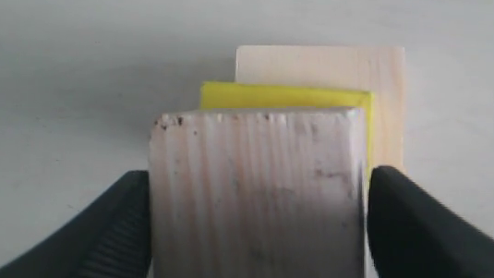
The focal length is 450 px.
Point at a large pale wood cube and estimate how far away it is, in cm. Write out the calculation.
Position in the image: (258, 199)
Endpoints: (152, 211), (363, 211)
Size in the image = 363 − 152 = 211 px
Actual size ≈ 4.8 cm
Distance from the camera = focal length × actual size ÷ size in the image = 450 × 4.8 ÷ 211 = 10.2 cm
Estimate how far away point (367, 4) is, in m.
0.289
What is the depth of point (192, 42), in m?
0.323
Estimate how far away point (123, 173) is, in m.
0.336
